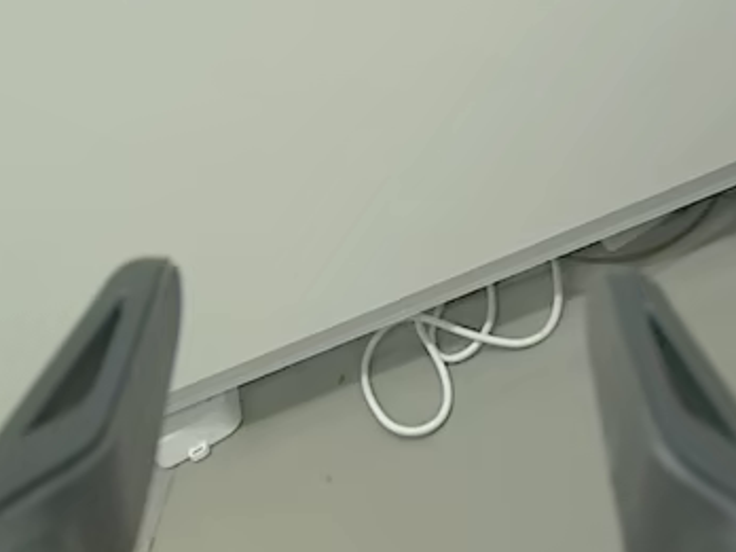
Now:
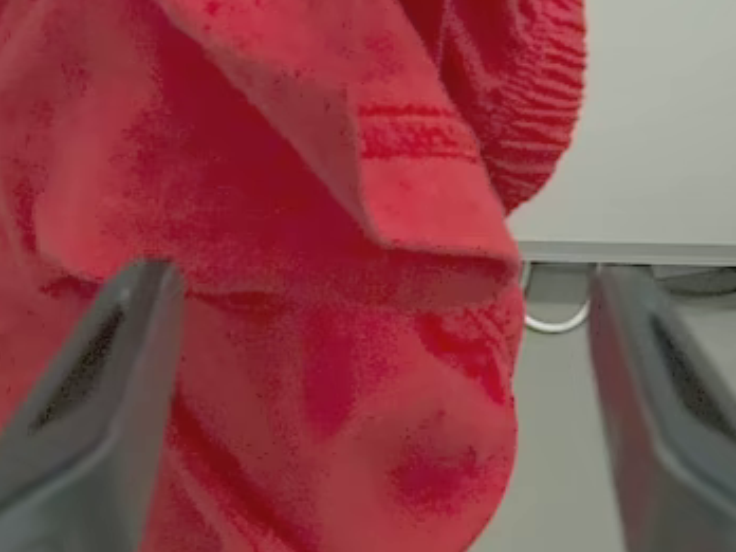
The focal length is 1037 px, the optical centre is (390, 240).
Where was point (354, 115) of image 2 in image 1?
moved
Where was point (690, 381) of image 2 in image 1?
on the gripper
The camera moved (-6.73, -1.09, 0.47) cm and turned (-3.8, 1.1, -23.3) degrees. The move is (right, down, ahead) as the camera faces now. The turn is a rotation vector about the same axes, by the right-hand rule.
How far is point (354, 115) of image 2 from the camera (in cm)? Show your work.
Same point in image 1: it moved, so can't triangulate
Depth by eye ≈ 9.3 cm
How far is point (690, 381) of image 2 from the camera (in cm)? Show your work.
Same point in image 1: it moves with the camera, so can't triangulate
Depth by eye ≈ 8.8 cm
